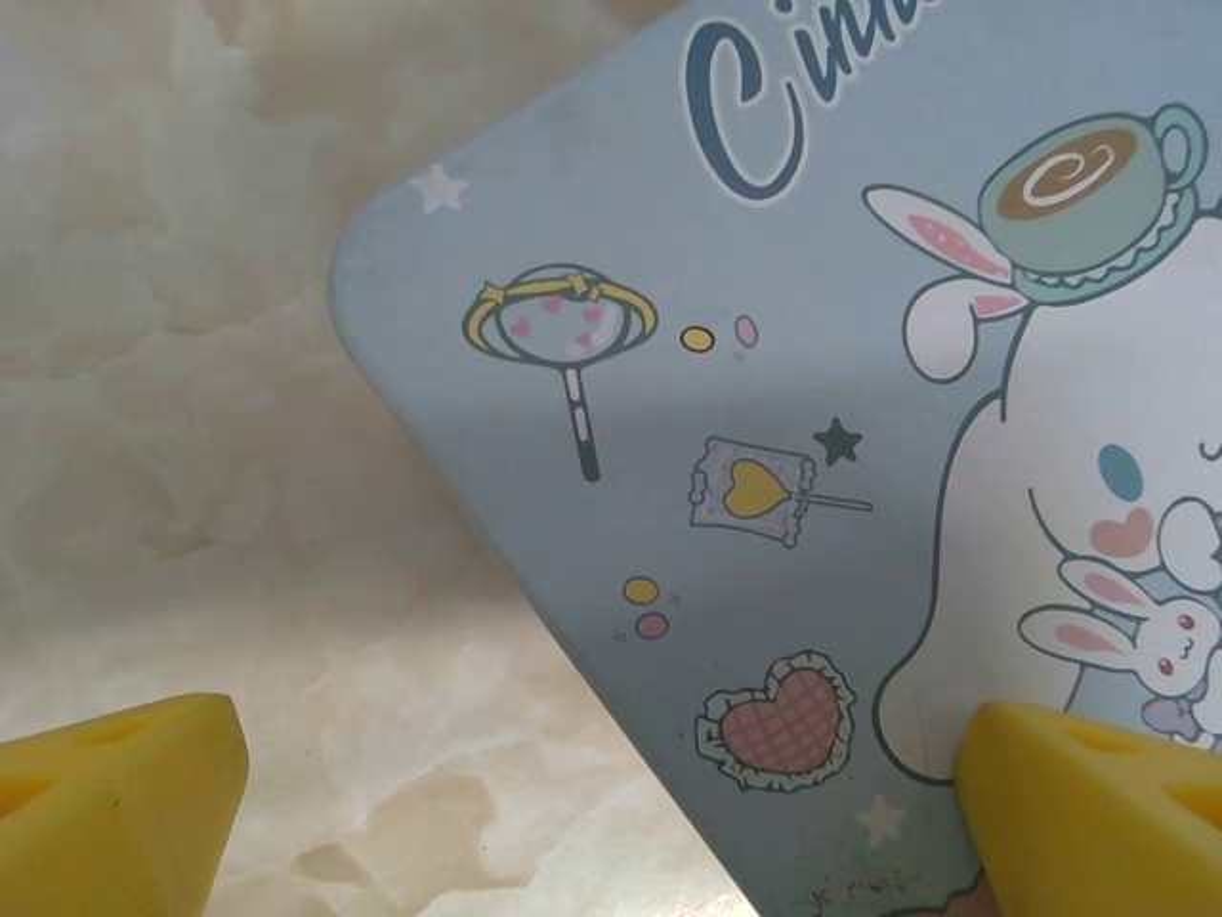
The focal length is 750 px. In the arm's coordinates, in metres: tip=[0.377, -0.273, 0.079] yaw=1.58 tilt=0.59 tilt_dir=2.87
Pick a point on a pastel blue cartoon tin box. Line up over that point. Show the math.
Pastel blue cartoon tin box: pixel (799, 339)
Going straight down, the gripper lands at: (546, 660)
Error right in the picture ≈ 0.020 m
Error up in the picture ≈ 0.049 m
Picture right, in the arm's axes = (cos(yaw), sin(yaw)) = (cos(1.58), sin(1.58)) = (-0.009, 1.000)
Picture up, in the arm's axes = (-sin(yaw), cos(yaw)) = (-1.000, -0.009)
Move = error right × picture right + error up × picture up = 0.020 × (-0.009, 1.000) + 0.049 × (-1.000, -0.009) = (-0.049, 0.020) m
Target = tip + move = (0.377, -0.273) + (-0.049, 0.020) = (0.328, -0.253) m
Length of the move = √((-0.049)² + 0.020²) = 0.053 m
Already lined up (within 0.02 m)? 0.053 ≥ 0.02, so no
